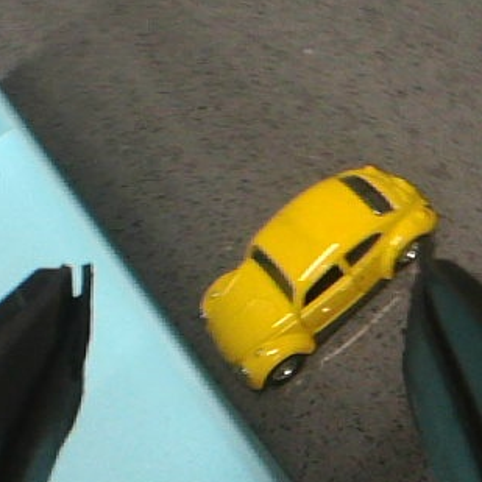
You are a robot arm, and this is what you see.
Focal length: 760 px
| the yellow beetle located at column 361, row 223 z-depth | 11.6 in |
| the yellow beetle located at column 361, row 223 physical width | 1.8 in |
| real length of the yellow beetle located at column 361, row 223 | 4.0 in |
